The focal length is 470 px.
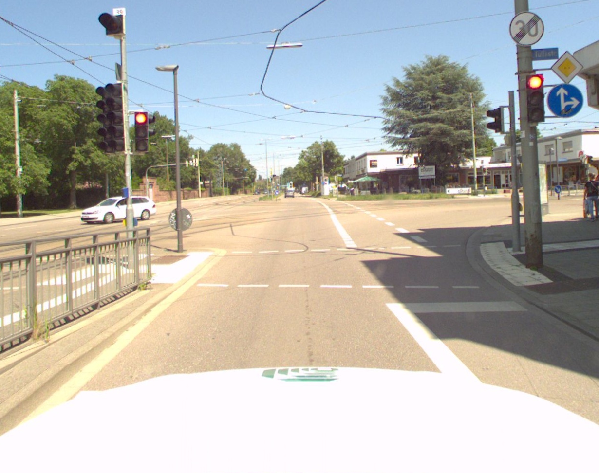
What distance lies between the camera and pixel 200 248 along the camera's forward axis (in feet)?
41.3

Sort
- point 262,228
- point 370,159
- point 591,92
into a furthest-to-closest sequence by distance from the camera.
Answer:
point 370,159 > point 262,228 > point 591,92

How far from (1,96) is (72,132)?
292 inches

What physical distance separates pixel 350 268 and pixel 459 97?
55.0 m

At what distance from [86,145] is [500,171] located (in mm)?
56791

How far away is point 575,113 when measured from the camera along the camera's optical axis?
26.1ft

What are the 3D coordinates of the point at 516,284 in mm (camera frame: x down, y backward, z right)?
(715, -7363, 3310)

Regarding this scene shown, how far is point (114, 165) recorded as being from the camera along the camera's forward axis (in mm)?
49726

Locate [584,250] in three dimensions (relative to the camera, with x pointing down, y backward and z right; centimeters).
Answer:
(26, -956, 567)

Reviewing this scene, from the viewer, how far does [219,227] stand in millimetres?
19713

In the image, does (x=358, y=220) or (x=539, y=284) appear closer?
(x=539, y=284)

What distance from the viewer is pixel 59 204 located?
55.4m

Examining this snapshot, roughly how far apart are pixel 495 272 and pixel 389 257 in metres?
2.49

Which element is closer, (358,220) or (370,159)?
(358,220)

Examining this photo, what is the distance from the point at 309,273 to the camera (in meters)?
8.80

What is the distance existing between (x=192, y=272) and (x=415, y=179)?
62.9 metres

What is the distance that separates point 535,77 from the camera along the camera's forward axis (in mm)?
7812

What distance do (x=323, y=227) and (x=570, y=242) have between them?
9086 millimetres

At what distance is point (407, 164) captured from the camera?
75989 mm

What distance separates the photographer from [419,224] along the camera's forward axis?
60.7 feet

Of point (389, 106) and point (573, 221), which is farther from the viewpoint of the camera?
point (389, 106)

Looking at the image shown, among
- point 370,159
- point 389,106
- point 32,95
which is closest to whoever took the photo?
point 32,95

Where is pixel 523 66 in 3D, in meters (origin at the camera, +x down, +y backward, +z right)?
(-2.94, -8.05, 3.91)
